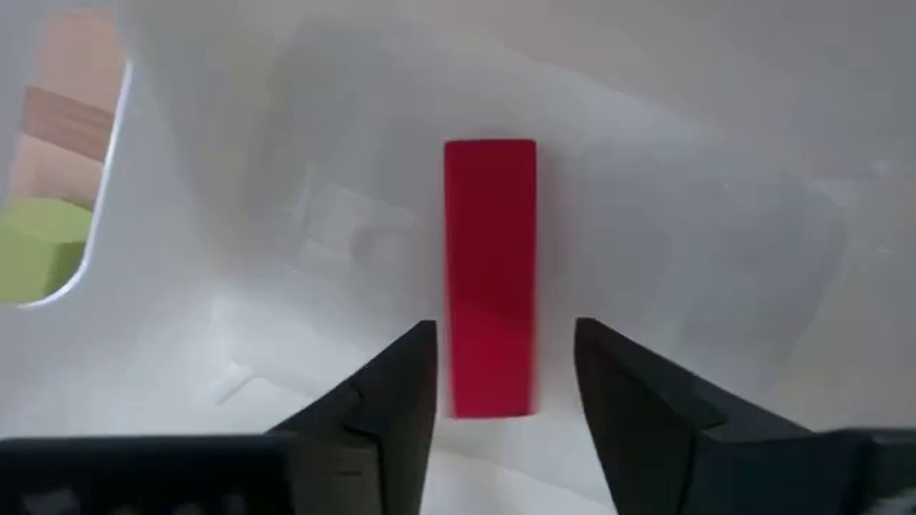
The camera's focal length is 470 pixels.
Query: If the red bar stays put and the yellow-green block @ (40,246) is nudged so they touch, which way is the yellow-green block @ (40,246) nudged, right or left, as the camera sees it?
Result: right
Query: Suppose the picture is shown in a mirror. Does the yellow-green block @ (40,246) then appear on the left?
Result: no
